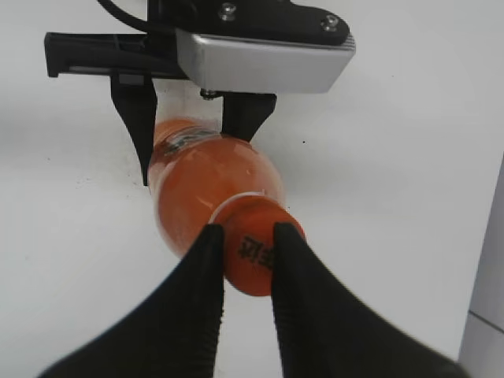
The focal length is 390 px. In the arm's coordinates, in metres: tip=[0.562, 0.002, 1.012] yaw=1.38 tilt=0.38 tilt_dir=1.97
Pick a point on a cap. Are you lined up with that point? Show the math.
Cap: at (252, 260)
Where the gripper would land: (250, 255)
Error right in the picture ≈ -0.003 m
Error up in the picture ≈ 0.003 m
Picture right, in the arm's axes = (cos(yaw), sin(yaw)) = (cos(1.38), sin(1.38)) = (0.190, 0.982)
Picture up, in the arm's axes = (-sin(yaw), cos(yaw)) = (-0.982, 0.190)
Move = error right × picture right + error up × picture up = -0.003 × (0.190, 0.982) + 0.003 × (-0.982, 0.190) = (-0.004, -0.002) m
Target = tip + move = (0.562, 0.002) + (-0.004, -0.002) = (0.558, 0.000) m
Length of the move = √((-0.004)² + (-0.002)²) = 0.004 m
Lined up (within 0.02 m)? 0.004 < 0.02, so yes
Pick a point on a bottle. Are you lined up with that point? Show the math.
Bottle: at (205, 189)
Where the gripper would land: (250, 255)
Error right in the picture ≈ -0.008 m
Error up in the picture ≈ 0.015 m
Picture right, in the arm's axes = (cos(yaw), sin(yaw)) = (cos(1.38), sin(1.38)) = (0.190, 0.982)
Picture up, in the arm's axes = (-sin(yaw), cos(yaw)) = (-0.982, 0.190)
Move = error right × picture right + error up × picture up = -0.008 × (0.190, 0.982) + 0.015 × (-0.982, 0.190) = (-0.016, -0.005) m
Target = tip + move = (0.562, 0.002) + (-0.016, -0.005) = (0.546, -0.003) m
Length of the move = √((-0.016)² + (-0.005)²) = 0.017 m
Lined up (within 0.02 m)? 0.017 < 0.02, so yes
